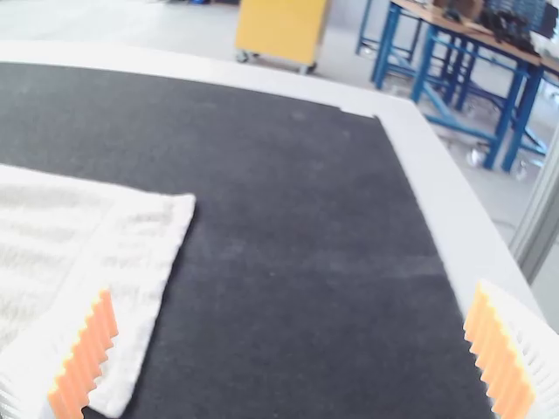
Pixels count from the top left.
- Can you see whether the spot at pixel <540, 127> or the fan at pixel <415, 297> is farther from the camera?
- No fan in this image
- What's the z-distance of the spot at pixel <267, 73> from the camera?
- 103.4 cm
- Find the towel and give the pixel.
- <132, 253>
